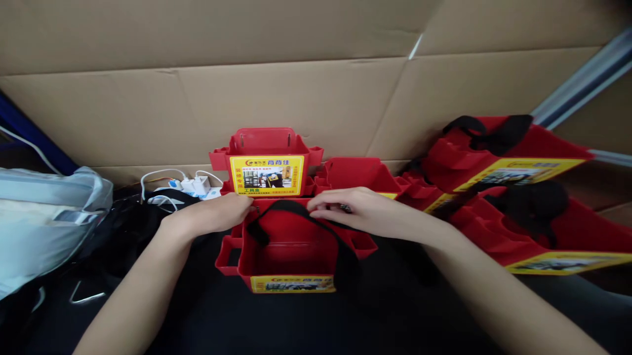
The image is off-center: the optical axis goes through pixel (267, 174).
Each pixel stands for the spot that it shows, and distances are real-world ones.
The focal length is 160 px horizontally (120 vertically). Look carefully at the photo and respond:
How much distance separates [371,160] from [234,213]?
1.267 ft

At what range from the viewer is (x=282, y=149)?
36.5 cm

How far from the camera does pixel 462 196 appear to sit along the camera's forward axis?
1.147ft

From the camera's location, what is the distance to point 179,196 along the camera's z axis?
0.449m

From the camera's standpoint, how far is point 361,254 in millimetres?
219

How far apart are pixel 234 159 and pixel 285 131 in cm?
15.5

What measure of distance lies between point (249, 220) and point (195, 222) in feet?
0.326

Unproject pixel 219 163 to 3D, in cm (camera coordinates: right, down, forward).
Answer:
(-8.5, -2.5, 27.9)

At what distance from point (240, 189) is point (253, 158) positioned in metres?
0.083

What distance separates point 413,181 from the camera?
385mm

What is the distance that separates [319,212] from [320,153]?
159 millimetres

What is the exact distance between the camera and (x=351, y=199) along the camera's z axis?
174 millimetres

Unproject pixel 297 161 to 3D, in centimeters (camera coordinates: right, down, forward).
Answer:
(5.1, -2.8, 27.3)

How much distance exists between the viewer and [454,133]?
12.38 inches

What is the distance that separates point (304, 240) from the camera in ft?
1.013

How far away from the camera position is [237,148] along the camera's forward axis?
357 millimetres

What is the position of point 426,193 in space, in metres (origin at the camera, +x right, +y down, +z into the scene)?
(0.352, 0.058, 0.350)
